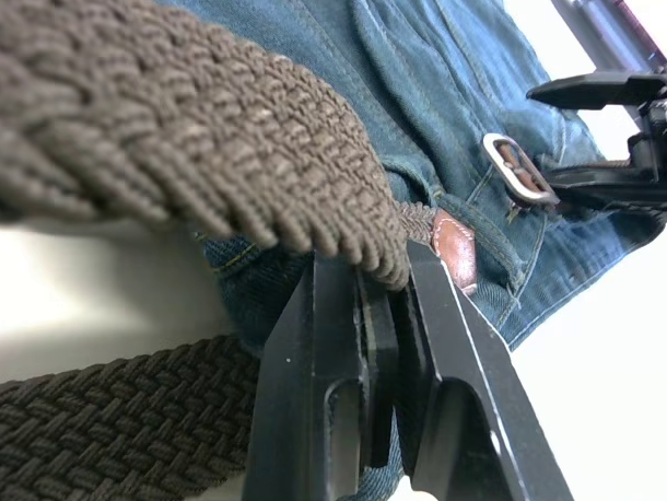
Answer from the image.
Tell me if the spot at pixel column 572, row 311 is farther away than the spot at pixel column 280, row 274.
Options: No | Yes
-> Yes
distance camera the spot at pixel column 651, row 125
Options: 53 cm | 25 cm
-> 25 cm
Compare the spot at pixel column 396, row 253 with the spot at pixel column 163, row 389: which one is closer to the camera?
Options: the spot at pixel column 163, row 389 | the spot at pixel column 396, row 253
-> the spot at pixel column 396, row 253
